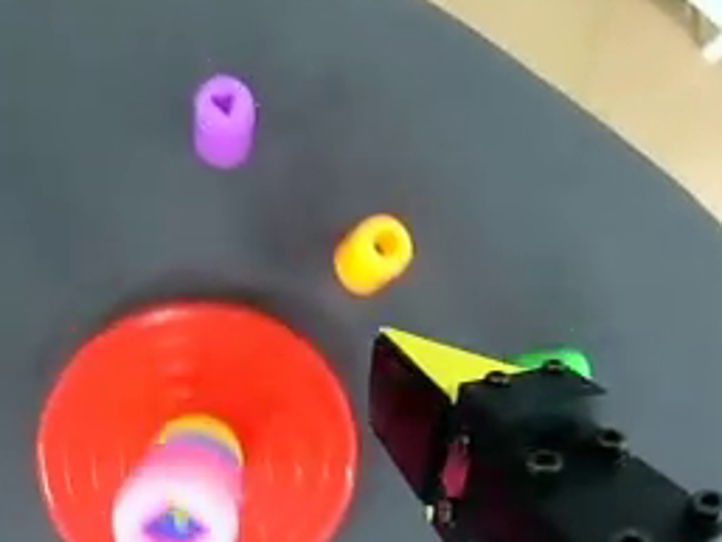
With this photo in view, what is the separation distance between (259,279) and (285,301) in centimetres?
2.0

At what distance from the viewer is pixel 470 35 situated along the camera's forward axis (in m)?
0.40

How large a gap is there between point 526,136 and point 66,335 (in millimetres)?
321

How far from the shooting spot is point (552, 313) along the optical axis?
1.237 ft

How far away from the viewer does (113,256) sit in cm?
32.2

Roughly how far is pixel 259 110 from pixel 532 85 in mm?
200

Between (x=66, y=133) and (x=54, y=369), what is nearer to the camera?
(x=54, y=369)

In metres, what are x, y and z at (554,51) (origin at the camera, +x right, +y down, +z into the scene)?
(0.485, -0.476, 1.296)

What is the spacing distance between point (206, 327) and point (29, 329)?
4.16 inches

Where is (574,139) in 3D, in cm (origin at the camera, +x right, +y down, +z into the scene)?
(15.8, -8.4, 40.6)

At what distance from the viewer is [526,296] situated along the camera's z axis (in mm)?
375

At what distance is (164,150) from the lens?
0.34m

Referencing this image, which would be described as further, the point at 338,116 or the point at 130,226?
the point at 338,116

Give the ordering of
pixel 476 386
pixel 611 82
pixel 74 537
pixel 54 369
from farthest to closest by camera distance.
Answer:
pixel 611 82 > pixel 54 369 > pixel 74 537 > pixel 476 386

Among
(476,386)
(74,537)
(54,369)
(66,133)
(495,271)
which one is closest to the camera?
(476,386)

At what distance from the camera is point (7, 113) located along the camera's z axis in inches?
12.55

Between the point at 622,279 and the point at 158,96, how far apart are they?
339 millimetres

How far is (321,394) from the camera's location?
1.029ft

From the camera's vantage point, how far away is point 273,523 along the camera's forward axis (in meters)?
0.30

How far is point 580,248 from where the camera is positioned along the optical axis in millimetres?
390

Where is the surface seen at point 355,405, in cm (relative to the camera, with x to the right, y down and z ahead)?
(0.0, 7.8, 33.9)

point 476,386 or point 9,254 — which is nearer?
point 476,386

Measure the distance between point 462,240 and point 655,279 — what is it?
163 millimetres
